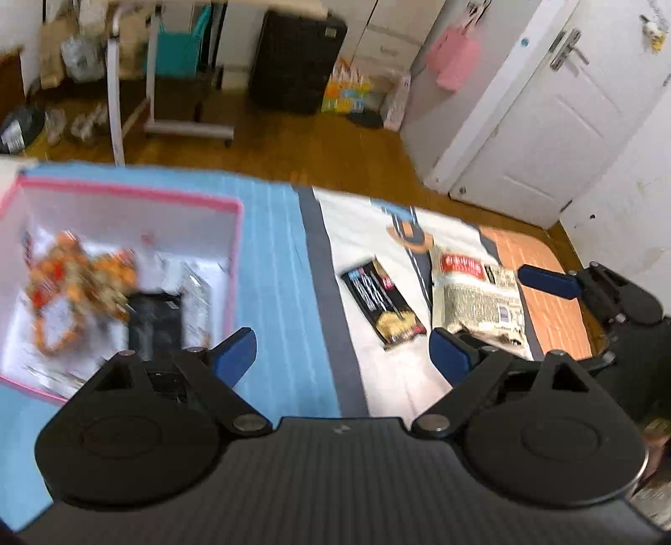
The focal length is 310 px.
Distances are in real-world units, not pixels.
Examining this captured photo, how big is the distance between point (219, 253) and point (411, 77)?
1.653m

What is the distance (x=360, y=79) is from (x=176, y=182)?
4.588 feet

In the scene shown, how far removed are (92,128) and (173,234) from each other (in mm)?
1141

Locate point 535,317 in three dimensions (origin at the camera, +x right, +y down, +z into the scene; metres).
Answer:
(0.352, 0.105, 0.481)

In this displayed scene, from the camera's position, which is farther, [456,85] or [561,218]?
[561,218]

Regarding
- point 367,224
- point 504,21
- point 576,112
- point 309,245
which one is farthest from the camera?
point 576,112

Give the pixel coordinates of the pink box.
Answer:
[235,235]

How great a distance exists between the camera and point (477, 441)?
0.051 meters

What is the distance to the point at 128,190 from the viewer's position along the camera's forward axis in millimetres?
250

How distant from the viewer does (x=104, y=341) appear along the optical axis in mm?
238

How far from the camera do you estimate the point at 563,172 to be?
1324 millimetres

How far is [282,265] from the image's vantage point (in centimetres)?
39.0

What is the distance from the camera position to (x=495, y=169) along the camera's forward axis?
1329 millimetres

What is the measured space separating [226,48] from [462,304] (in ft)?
5.039

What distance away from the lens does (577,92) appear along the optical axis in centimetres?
92.9

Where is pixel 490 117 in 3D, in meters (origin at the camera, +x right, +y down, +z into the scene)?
(0.631, -0.597, 1.113)

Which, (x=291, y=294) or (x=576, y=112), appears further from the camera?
(x=576, y=112)

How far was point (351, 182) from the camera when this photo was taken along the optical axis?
127.9cm
